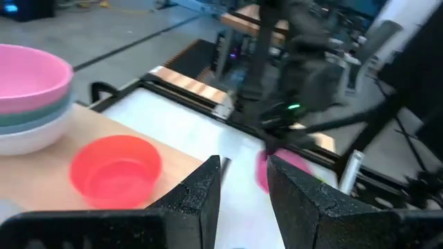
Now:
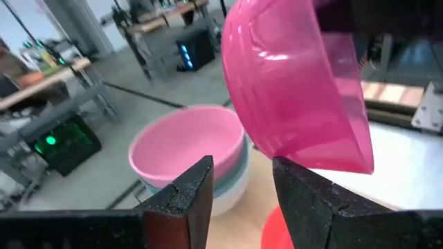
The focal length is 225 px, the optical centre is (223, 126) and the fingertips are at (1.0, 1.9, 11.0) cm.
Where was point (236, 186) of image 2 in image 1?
[48, 126]
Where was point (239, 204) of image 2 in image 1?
[54, 146]
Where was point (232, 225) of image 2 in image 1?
[42, 163]
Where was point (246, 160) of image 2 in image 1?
[66, 105]
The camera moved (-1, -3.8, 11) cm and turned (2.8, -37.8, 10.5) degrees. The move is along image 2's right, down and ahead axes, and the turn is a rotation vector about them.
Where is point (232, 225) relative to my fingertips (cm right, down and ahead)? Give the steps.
Match in image 1: (42, 163)
Lens distortion: small
Without the rotation = (42, 163) rotated by (-2.8, 37.8, -10.5) degrees = (226, 179)
Disparity in y = 179 - 225 = -46 px
Pixels from centre = 179 - 126 = 53 px
Depth = (focal length · move down - pixels from centre · move ahead) / disparity = (225 · (-3.8) - 53 · 11) / (-46) = (-855 - 583) / (-46) = -1438 / (-46) = 31.3 cm
Right of the camera = (x - centre x) · depth / focal length = (232 - 223) · 31.3 / 225 = 1.3 cm
Down from the camera = (y - centre y) · depth / focal length = (225 - 126) · 31.3 / 225 = 13.8 cm
Offset = (right, down, depth) - fingertips = (1.3, 13.8, 31.3) - (1.0, 1.9, 11.0) = (0.3, 11.9, 20.3) cm
Between the fingers? no
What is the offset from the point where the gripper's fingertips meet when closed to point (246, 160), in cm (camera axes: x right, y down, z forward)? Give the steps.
Match in image 1: (66, 105)
Lens distortion: small
Without the rotation = (66, 105) rotated by (-2.8, 37.8, -10.5) degrees = (234, 130)
Disparity in y = 130 - 160 = -30 px
Pixels from centre = 130 - 126 = 4 px
Depth = (focal length · move down - pixels from centre · move ahead) / disparity = (225 · (-3.8) - 4 · 11) / (-30) = (-855 - 44) / (-30) = -899 / (-30) = 30.0 cm
Right of the camera = (x - centre x) · depth / focal length = (246 - 223) · 30.0 / 225 = 3.1 cm
Down from the camera = (y - centre y) · depth / focal length = (160 - 126) · 30.0 / 225 = 4.5 cm
Offset = (right, down, depth) - fingertips = (3.1, 4.5, 30.0) - (1.0, 1.9, 11.0) = (2.1, 2.6, 19.0) cm
Between the fingers? no
